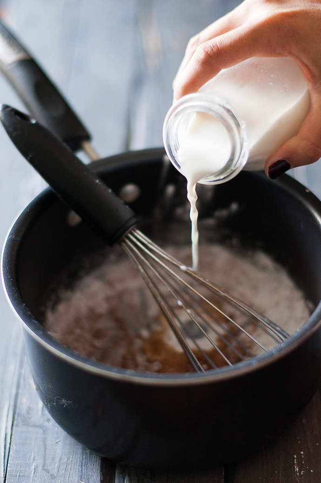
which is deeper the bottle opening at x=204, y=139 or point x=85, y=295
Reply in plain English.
The farther one is point x=85, y=295.

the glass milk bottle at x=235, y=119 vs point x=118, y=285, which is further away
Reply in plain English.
Point x=118, y=285 is the farther one.

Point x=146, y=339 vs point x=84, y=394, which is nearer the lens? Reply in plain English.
Point x=84, y=394 is closer to the camera.

